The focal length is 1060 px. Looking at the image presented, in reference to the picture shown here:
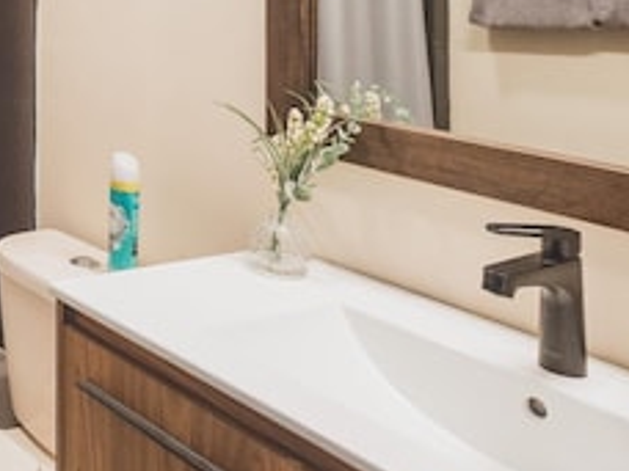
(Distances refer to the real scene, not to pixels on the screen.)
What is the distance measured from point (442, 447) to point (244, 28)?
0.80 m

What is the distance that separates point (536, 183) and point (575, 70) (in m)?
0.15

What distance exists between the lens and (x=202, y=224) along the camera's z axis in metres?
1.95

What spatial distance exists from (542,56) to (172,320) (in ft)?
1.93

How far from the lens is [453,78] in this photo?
151cm

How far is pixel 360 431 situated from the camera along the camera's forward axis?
109 cm

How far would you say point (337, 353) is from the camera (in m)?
1.48

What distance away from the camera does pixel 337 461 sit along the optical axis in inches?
42.4

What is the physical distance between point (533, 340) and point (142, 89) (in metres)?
0.97

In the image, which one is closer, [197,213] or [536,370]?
[536,370]

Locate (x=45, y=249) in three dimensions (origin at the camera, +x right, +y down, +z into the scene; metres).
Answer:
(-0.54, 0.03, 2.10)

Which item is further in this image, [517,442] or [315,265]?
[315,265]

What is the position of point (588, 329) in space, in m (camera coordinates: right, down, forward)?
(0.33, 0.11, 1.39)

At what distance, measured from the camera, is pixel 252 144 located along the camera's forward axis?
1809 mm

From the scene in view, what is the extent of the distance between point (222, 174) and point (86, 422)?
1.93 ft

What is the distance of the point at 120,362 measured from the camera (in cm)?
138

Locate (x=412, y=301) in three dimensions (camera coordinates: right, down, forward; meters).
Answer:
(0.13, 0.09, 1.55)

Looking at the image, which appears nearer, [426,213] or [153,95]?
[426,213]

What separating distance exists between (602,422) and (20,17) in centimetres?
168

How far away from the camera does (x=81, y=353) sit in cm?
146

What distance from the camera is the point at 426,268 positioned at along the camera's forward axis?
1.57m

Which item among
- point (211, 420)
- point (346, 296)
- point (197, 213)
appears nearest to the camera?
point (211, 420)

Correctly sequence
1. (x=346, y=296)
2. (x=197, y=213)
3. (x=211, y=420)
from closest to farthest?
(x=211, y=420)
(x=346, y=296)
(x=197, y=213)
